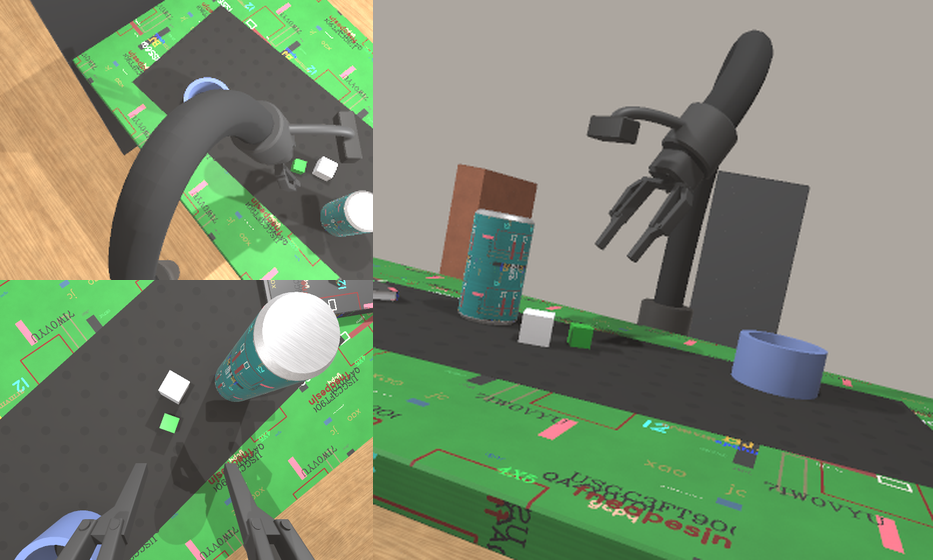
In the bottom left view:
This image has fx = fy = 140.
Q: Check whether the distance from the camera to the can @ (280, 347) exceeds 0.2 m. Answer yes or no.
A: No
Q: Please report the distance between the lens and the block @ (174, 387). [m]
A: 0.188
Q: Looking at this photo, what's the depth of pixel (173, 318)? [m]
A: 0.220
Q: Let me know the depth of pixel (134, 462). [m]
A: 0.214
